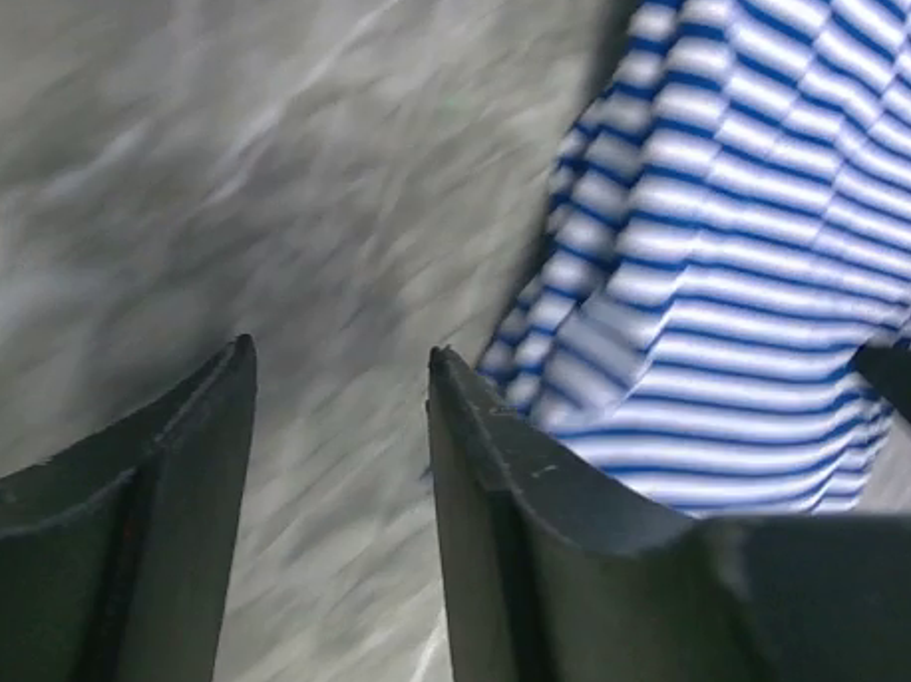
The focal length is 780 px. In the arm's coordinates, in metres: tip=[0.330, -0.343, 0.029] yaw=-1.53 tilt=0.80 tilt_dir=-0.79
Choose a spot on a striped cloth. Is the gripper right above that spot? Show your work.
Striped cloth: at (760, 183)
Going straight down, the gripper lands at: (301, 335)
Error right in the picture ~ 0.123 m
Error up in the picture ~ 0.019 m
Picture right, in the arm's axes = (cos(yaw), sin(yaw)) = (cos(-1.53), sin(-1.53)) = (0.041, -0.999)
Picture up, in the arm's axes = (-sin(yaw), cos(yaw)) = (0.999, 0.041)
Move = error right * picture right + error up * picture up = 0.123 * (0.041, -0.999) + 0.019 * (0.999, 0.041) = (0.024, -0.122) m
Goal = tip + move = (0.330, -0.343) + (0.024, -0.122) = (0.354, -0.465) m
Distance to move = sqrt(0.024**2 + (-0.122)**2) = 0.124 m
Lined up (within 0.02 m)? 0.124 >= 0.02, so no
